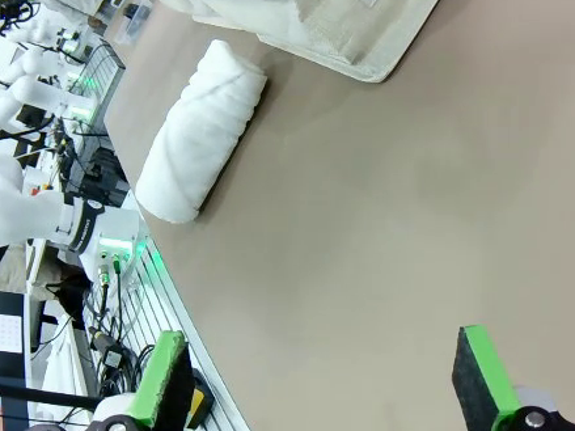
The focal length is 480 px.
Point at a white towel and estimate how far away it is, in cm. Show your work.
Pixel: (201, 131)
Edges: (167, 116), (232, 153)
Span in the image = sqrt((232 - 167)^2 + (153 - 116)^2) = 75 px
True span ≈ 8.8 cm
Depth = focal length * true span / span in the image = 480 * 8.8 / 75 = 56.3 cm
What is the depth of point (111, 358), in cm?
91.7
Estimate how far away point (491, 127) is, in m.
0.321
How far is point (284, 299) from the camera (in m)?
0.424
